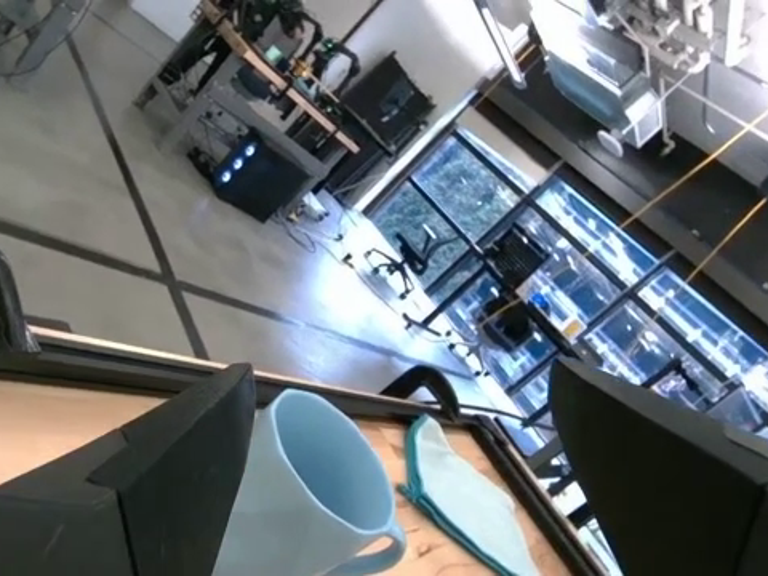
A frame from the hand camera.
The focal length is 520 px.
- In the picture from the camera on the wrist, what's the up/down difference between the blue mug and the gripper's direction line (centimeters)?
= down: 11.3
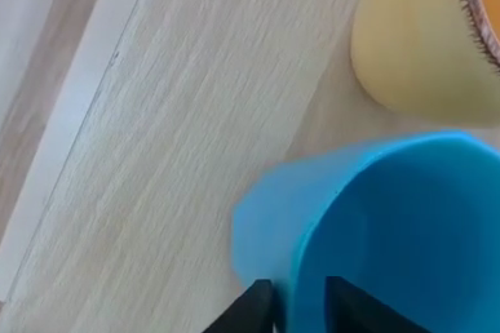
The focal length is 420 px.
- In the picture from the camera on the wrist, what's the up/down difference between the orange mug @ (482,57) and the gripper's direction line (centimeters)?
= up: 5.9
